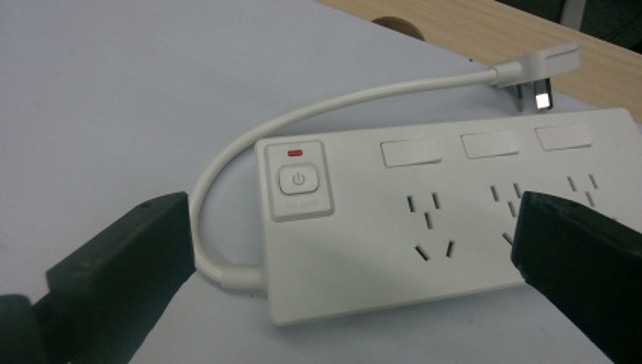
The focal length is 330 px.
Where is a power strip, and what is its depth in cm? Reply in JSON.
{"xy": [391, 200], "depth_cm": 15.6}
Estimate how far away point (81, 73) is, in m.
0.19
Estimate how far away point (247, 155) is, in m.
0.18
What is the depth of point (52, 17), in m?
0.21
